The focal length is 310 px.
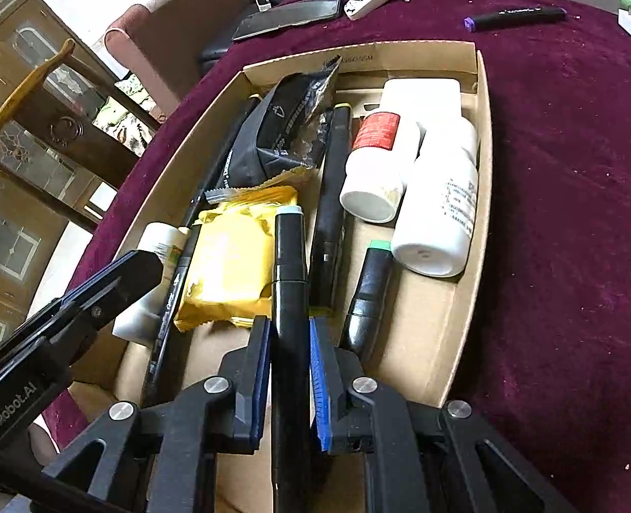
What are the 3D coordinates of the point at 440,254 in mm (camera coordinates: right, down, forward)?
(49, -1, 114)

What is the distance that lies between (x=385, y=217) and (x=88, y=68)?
0.88 metres

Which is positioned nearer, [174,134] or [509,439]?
[509,439]

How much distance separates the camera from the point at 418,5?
25.5cm

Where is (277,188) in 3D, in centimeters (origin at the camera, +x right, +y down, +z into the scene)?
(-2.0, -3.6, 16.0)

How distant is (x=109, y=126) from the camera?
1.56 meters

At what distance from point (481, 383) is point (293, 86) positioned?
0.657ft

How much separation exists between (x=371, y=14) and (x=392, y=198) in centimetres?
29.5

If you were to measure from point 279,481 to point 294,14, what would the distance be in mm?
466

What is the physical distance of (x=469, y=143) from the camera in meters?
0.13

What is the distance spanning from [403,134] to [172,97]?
1.28 metres

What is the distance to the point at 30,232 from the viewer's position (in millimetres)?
1773

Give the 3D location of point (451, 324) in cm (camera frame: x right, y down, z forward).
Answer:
(5.5, 2.7, 11.5)

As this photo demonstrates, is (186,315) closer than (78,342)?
No

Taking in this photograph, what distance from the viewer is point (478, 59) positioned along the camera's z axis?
5.71 inches

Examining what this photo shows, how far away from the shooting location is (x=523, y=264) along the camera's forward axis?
0.404 ft

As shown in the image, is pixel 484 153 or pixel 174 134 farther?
pixel 174 134

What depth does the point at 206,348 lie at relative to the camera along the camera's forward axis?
0.525 ft

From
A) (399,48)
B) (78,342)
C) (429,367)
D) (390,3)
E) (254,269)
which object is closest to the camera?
(78,342)

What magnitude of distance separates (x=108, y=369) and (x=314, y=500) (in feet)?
0.54

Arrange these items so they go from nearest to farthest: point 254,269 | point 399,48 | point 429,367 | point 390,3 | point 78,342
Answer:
1. point 78,342
2. point 429,367
3. point 254,269
4. point 399,48
5. point 390,3

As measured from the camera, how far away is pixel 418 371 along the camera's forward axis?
11.9cm

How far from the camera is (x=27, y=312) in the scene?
1.81 meters
